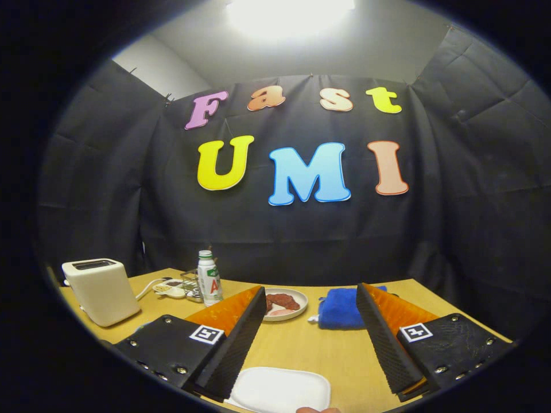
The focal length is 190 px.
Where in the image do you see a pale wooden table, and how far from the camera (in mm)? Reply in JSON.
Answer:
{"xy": [305, 350], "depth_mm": 257}

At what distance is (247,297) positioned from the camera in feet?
0.396

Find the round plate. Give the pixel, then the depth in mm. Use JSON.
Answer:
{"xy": [302, 304], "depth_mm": 459}

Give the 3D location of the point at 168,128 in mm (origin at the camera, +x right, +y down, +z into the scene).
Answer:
(-812, -640, 1093)

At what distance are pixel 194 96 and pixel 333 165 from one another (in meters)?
1.239

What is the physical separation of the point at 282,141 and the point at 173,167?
2.211 feet

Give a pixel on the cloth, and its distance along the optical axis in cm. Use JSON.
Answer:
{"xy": [340, 308], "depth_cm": 33.8}

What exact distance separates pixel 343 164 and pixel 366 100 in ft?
1.634

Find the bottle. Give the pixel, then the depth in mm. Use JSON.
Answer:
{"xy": [209, 279], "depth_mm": 474}

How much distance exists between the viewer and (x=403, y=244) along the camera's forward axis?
646mm

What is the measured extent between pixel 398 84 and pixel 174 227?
5.336ft

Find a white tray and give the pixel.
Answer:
(282, 390)

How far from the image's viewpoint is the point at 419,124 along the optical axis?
64.4 cm

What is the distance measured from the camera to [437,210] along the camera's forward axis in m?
0.592

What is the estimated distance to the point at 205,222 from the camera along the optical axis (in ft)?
2.910

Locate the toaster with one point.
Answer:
[102,289]

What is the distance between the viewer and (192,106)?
3.560ft

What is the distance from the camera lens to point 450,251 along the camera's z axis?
1.706 feet

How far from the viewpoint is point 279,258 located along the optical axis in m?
0.771

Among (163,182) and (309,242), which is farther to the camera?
(163,182)

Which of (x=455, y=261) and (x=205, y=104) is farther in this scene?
(x=205, y=104)

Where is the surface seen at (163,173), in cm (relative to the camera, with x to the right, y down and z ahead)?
(-70.8, -23.7, 101.0)

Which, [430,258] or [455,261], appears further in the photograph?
[430,258]
